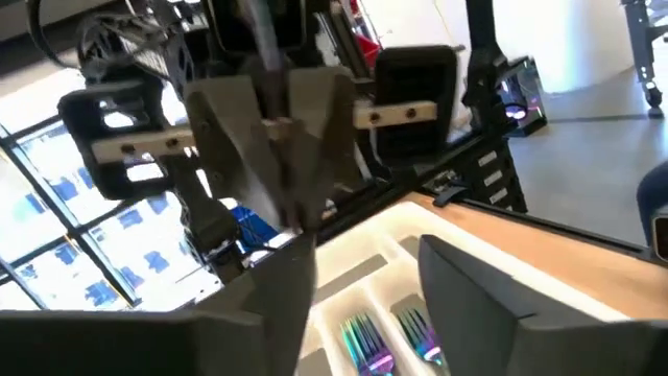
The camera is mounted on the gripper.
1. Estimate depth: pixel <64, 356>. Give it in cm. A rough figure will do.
4 centimeters.
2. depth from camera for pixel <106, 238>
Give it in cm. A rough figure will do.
291 centimeters.
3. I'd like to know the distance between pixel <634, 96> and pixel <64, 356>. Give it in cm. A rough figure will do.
266 centimeters.
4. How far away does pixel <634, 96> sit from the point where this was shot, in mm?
1951 millimeters.
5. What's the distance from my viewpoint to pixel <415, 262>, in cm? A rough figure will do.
38 centimeters.
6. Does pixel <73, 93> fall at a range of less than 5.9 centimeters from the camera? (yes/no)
No.
